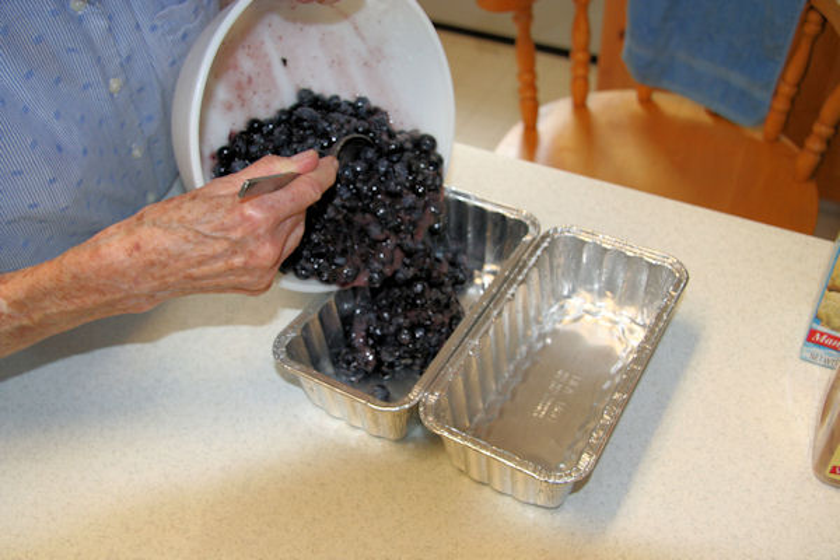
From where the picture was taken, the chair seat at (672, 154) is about 1.091 meters away.
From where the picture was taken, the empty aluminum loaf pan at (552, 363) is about 0.784 meters away.
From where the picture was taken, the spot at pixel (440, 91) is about 0.767 meters away.
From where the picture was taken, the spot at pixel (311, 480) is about 0.703 meters away.
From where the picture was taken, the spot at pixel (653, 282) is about 0.783 meters away.
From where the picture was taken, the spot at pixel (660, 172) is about 1.072 meters away.
